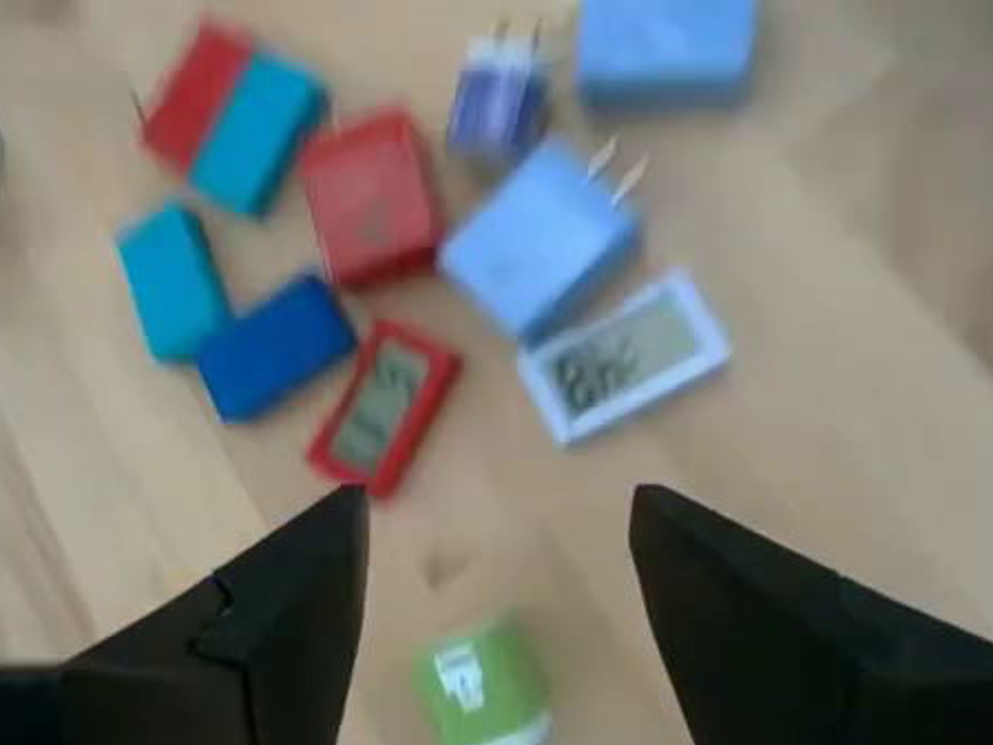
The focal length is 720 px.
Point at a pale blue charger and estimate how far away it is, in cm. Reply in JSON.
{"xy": [660, 47], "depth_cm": 23.3}
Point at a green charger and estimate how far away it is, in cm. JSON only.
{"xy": [478, 675], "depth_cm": 22.2}
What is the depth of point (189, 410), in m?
0.301
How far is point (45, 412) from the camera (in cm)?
32.6
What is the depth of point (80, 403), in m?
0.320
